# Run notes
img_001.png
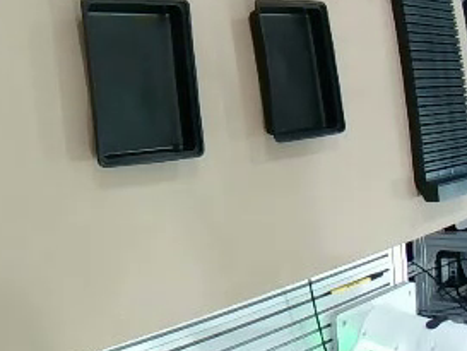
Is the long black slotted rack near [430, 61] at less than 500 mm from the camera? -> No
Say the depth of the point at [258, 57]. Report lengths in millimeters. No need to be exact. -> Approx. 838 mm
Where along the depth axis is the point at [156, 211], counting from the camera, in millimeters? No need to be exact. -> Approx. 737 mm
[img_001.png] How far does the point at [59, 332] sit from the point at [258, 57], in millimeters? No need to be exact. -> Approx. 448 mm
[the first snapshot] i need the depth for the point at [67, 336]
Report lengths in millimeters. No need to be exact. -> Approx. 646 mm
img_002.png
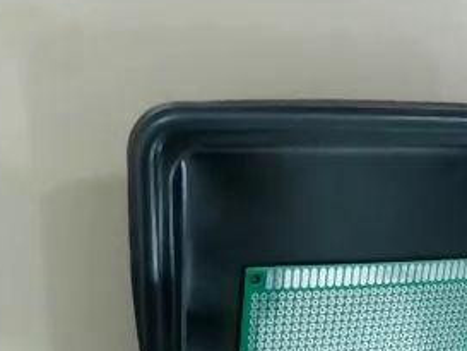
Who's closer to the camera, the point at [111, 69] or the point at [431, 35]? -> The point at [111, 69]
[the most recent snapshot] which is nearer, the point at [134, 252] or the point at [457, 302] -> The point at [134, 252]
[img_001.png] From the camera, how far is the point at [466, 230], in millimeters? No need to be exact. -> Approx. 2216 mm
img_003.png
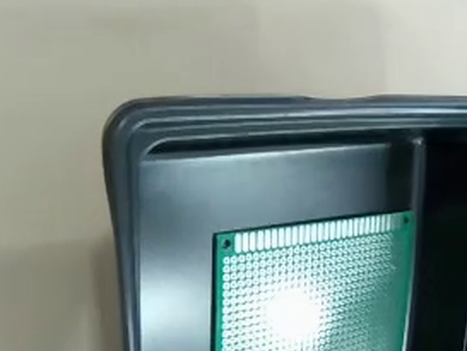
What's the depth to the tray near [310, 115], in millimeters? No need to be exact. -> Approx. 146 mm
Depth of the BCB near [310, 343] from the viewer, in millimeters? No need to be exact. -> Approx. 192 mm
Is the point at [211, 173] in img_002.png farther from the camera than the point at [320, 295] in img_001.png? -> No
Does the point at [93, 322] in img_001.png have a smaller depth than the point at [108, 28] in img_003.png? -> No
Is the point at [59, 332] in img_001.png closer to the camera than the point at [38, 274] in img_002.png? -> No
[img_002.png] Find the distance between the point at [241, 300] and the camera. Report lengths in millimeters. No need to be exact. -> Approx. 161 mm
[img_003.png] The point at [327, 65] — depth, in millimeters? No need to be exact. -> Approx. 260 mm
